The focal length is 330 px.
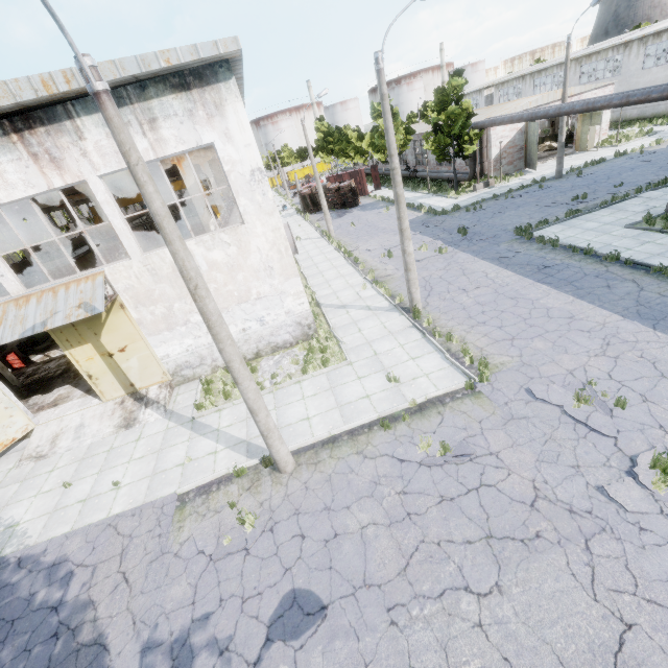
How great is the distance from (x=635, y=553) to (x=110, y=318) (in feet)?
51.0

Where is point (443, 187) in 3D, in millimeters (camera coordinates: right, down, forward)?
(11226, -15093, 34375)

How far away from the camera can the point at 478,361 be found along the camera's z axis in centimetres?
1071

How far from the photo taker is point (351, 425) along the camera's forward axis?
31.5 ft

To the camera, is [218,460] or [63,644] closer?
[63,644]

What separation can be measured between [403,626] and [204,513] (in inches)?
211

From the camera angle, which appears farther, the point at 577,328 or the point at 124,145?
the point at 577,328

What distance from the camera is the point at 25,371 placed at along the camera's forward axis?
63.1 feet

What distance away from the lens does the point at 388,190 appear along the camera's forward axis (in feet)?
136

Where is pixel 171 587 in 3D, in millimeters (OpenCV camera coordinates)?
(-3472, 5414, 7145)

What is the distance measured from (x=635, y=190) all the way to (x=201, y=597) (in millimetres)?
27610

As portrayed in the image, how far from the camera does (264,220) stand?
12070 mm

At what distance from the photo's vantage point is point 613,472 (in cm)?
684

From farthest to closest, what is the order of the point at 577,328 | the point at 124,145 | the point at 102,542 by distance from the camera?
the point at 577,328 > the point at 102,542 > the point at 124,145

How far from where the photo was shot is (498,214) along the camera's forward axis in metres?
22.7

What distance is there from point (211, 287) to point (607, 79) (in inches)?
2152

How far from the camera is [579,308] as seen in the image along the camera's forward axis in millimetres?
11711

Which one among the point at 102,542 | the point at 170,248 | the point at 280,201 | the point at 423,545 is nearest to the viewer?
the point at 170,248

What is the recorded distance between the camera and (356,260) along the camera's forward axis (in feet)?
70.9

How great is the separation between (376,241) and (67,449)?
21.0m

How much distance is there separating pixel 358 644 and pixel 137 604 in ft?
15.7

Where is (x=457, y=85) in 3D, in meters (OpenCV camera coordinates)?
(9.77, -19.67, 26.39)

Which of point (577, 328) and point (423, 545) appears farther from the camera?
point (577, 328)
